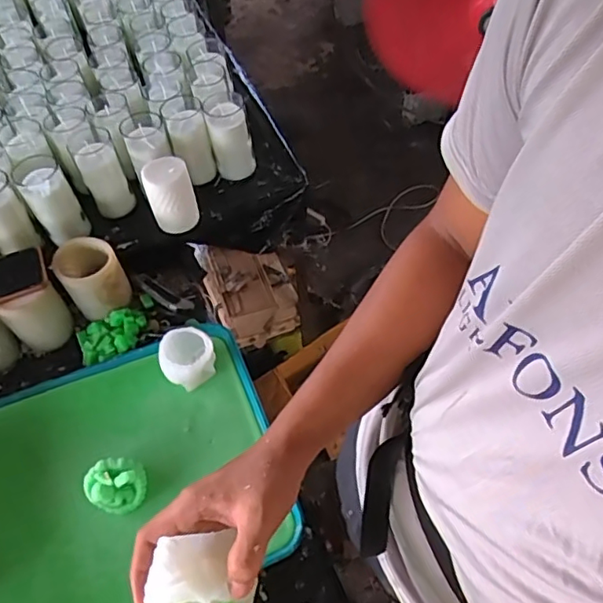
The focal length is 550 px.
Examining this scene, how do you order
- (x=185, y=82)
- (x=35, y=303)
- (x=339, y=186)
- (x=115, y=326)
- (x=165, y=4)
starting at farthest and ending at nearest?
(x=339, y=186) > (x=165, y=4) > (x=185, y=82) > (x=115, y=326) > (x=35, y=303)

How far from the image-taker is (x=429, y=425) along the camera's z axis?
40.4cm

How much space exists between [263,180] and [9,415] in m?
0.529

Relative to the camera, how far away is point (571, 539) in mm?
305

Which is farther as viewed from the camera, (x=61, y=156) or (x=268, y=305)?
(x=268, y=305)

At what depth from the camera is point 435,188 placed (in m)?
1.932

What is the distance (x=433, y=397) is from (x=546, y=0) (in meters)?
0.256

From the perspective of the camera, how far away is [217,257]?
1269 mm

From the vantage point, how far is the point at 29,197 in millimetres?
795

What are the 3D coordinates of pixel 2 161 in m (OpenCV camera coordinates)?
(-0.441, -0.207, 0.817)

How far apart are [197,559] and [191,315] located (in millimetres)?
496

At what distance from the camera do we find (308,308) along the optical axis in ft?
5.264

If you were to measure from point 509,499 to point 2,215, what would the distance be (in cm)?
75.3

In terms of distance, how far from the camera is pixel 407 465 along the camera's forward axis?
0.450 m

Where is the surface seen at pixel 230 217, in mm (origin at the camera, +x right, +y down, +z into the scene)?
(-118, -140, 918)

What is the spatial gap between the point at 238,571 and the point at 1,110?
0.828 metres

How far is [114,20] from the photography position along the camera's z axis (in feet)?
3.443

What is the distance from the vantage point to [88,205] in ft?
2.982

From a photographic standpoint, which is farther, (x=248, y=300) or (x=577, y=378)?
(x=248, y=300)

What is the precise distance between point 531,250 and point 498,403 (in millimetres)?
100

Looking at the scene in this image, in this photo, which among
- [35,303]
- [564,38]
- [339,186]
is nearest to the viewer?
[564,38]

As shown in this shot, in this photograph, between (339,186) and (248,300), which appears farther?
(339,186)

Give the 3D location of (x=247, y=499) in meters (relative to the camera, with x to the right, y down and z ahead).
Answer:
(-0.040, 0.147, 0.410)
